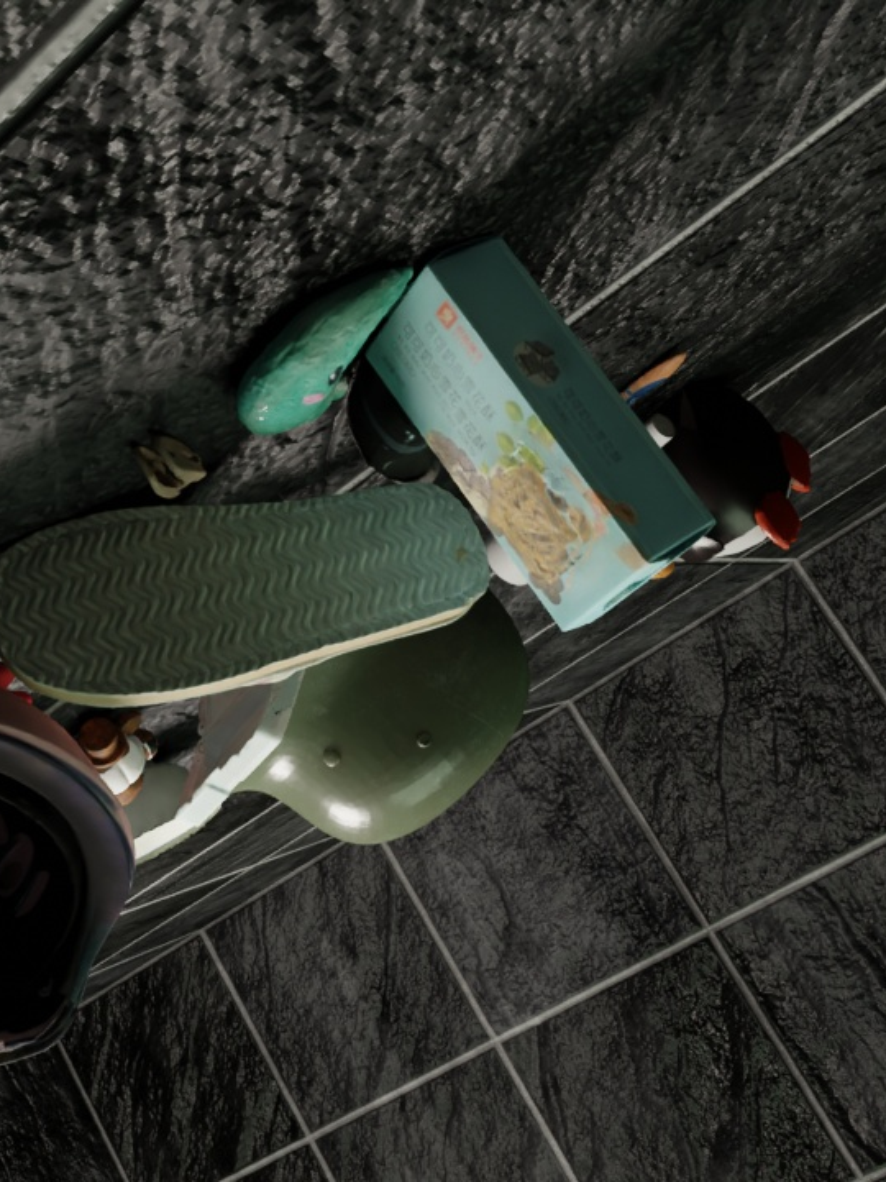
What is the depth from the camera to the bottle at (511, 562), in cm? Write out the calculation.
Edges: (495, 576), (650, 423)
Actual size parallel to the image plane ≈ 17.0 cm
Size in the image = √((650 - 495)² + (576 - 423)²) = 218 px
Focal length ≈ 1510 px
Depth = focal length × actual size / size in the image = 1510 × 17.0 / 218 = 117.8 cm
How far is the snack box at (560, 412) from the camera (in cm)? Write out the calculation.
Edges: (416, 275), (646, 582)
Actual size parallel to the image plane ≈ 17.8 cm
Size in the image = √((646 - 416)² + (582 - 275)²) = 384 px
Depth = focal length × actual size / size in the image = 1510 × 17.8 / 384 = 70.0 cm
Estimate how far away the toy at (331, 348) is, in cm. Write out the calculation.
Edges: (409, 266), (246, 428)
Actual size parallel to the image plane ≈ 10.5 cm
Size in the image = √((409 - 246)² + (428 - 266)²) = 230 px
Depth = focal length × actual size / size in the image = 1510 × 10.5 / 230 = 68.9 cm
